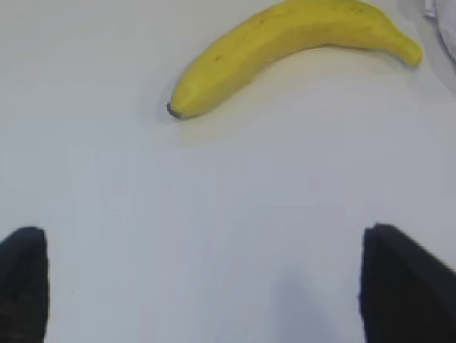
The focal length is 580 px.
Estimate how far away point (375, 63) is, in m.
0.468
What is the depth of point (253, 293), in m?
0.353
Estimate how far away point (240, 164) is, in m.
0.410
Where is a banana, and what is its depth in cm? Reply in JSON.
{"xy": [303, 23], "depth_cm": 45.2}
